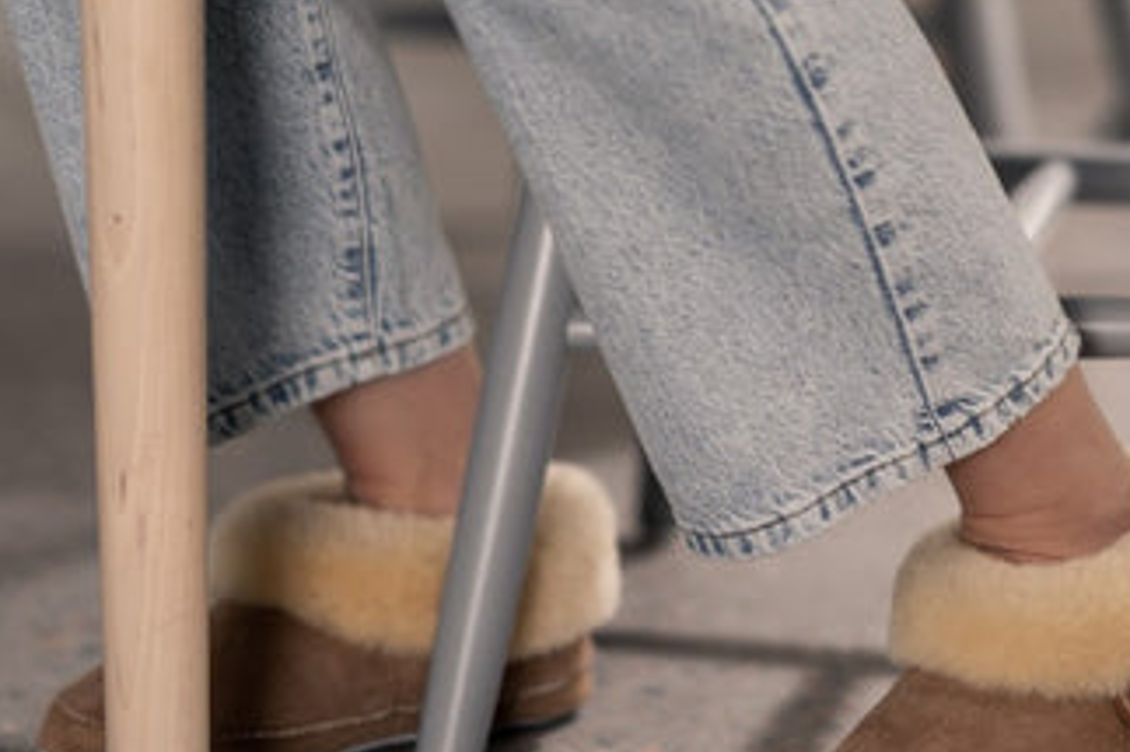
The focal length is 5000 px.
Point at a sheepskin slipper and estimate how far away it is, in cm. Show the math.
Pixel: (362, 631)
Opposite edges: (47, 722), (613, 554)
Size in the image = √((613 − 47)² + (722 − 554)²) = 590 px
Actual size ≈ 23.5 cm
Depth = focal length × actual size / size in the image = 5000 × 23.5 / 590 = 199.2 cm
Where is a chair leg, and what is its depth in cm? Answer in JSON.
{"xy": [498, 512], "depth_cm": 193.6}
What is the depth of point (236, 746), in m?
1.957
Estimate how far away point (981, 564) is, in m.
1.863
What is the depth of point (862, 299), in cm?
178.3
